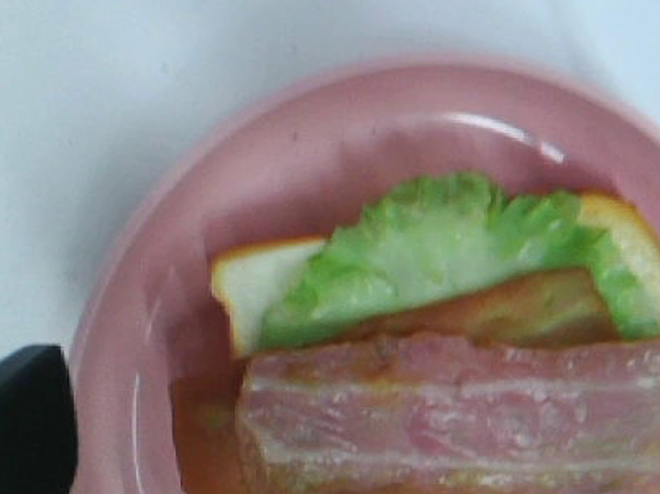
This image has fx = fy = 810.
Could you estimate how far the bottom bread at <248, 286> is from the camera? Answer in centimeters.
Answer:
22.3 centimetres
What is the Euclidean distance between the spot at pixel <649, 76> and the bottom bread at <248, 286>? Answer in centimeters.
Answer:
14.8 centimetres
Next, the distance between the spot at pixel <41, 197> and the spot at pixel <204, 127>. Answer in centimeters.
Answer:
5.0 centimetres
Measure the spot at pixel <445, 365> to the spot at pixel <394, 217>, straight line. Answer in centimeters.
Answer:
4.2 centimetres
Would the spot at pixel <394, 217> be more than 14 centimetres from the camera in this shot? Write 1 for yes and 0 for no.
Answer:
1
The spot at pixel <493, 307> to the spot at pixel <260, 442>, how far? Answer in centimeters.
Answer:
7.2 centimetres
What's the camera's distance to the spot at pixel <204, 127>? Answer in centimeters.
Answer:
24.4 centimetres
